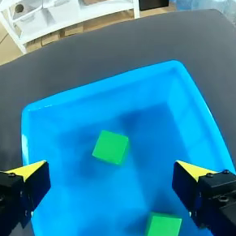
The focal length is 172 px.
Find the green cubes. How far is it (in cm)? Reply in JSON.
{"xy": [110, 147], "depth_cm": 16.7}
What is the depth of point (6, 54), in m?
1.45
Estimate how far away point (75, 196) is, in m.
0.17
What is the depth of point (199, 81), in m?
0.23
